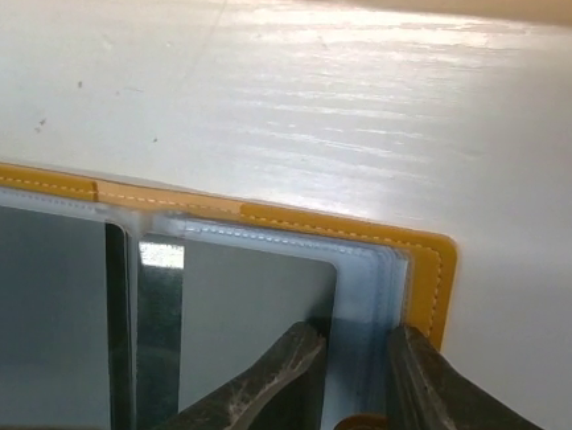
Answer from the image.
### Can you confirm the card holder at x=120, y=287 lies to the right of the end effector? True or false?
false

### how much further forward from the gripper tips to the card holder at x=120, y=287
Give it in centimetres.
2.1 centimetres

